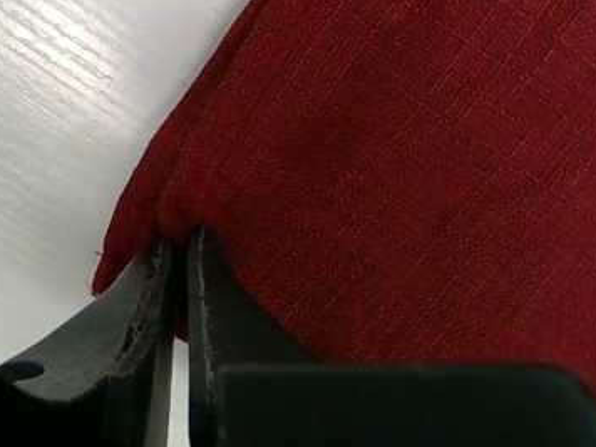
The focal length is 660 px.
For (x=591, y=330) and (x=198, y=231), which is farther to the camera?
(x=591, y=330)

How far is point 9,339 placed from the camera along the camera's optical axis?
163 millimetres

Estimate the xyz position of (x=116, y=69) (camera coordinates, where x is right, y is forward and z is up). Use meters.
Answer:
(-0.039, 0.137, 0.033)

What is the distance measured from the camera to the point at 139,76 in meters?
0.138

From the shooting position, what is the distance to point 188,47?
13.7 centimetres

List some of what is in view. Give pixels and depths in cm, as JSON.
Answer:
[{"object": "napkin", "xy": [474, 89], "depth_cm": 14.2}]

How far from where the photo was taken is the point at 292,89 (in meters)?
0.138

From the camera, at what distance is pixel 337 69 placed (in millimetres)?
138

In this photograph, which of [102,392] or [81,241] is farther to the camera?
[81,241]

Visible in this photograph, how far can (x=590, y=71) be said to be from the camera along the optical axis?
14.2 centimetres

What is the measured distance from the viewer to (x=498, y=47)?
13.9cm

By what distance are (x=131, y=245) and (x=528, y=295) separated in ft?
0.304

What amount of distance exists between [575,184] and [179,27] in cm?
9.2

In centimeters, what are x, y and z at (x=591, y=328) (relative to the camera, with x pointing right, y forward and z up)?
(6.8, 16.8, -2.4)

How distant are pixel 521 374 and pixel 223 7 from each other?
11.4 centimetres

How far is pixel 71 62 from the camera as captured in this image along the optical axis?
13.6 cm

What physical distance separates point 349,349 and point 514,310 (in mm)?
39
